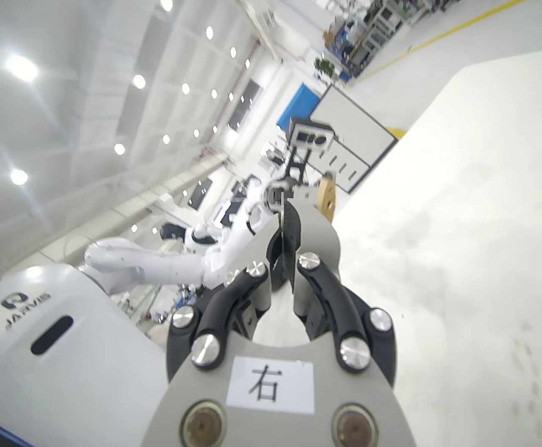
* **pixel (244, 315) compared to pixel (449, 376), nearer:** pixel (244, 315)
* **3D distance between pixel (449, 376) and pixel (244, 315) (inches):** 9.9
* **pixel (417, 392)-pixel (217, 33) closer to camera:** pixel (417, 392)
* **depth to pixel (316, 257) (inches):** 3.4
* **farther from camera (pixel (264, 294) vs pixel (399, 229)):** pixel (399, 229)
